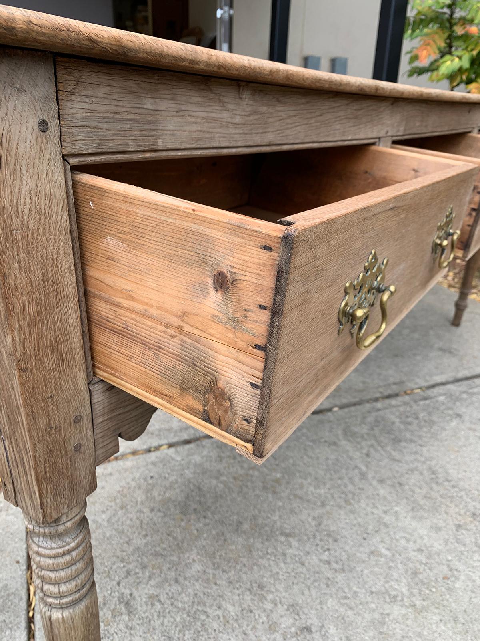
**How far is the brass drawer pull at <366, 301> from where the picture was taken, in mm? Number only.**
578

